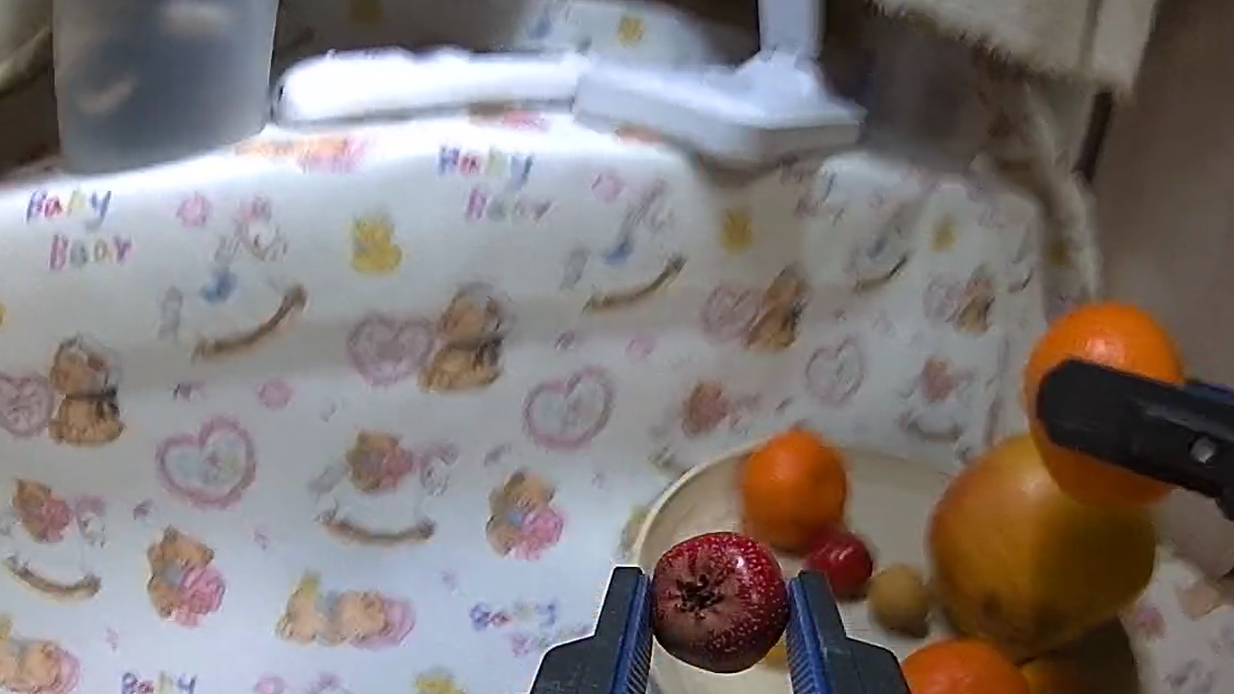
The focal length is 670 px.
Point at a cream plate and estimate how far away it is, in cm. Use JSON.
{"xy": [705, 489], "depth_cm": 26.7}
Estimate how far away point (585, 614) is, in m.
0.226
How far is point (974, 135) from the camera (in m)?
0.320
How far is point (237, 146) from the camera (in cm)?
15.3
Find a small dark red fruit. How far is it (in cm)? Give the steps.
Position in the image: (718, 601)
Edges: (715, 532), (723, 672)
Size in pixels = sqrt((723 - 715)^2 + (672 - 532)^2) = 140 px
True size: about 2.6 cm
Distance = focal length * true size / size in pixels = 670 * 2.6 / 140 = 12.4 cm
